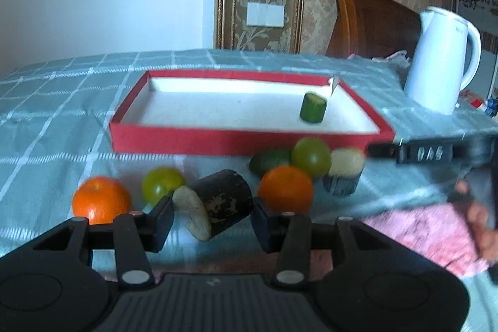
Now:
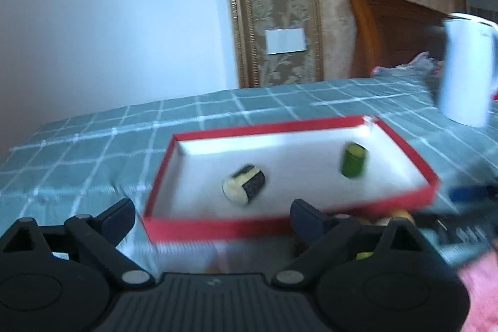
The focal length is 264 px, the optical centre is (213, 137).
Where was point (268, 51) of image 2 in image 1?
[247, 22]
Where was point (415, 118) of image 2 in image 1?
[379, 94]
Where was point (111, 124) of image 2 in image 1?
[88, 66]
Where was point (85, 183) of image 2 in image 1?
[58, 108]
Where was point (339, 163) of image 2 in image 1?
[299, 111]
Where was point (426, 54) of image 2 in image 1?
[404, 53]
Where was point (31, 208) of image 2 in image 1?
[2, 127]
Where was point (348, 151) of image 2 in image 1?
[307, 98]
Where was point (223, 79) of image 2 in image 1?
[199, 42]
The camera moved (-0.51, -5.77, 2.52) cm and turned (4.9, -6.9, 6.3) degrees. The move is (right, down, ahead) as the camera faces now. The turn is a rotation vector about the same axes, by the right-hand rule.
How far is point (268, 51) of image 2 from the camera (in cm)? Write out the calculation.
In image 1: (247, 22)
Lens distortion: too large to triangulate
Depth ≈ 90.9 cm
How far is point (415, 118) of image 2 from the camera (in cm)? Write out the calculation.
In image 1: (379, 94)
Lens distortion: too large to triangulate
Depth ≈ 42.4 cm
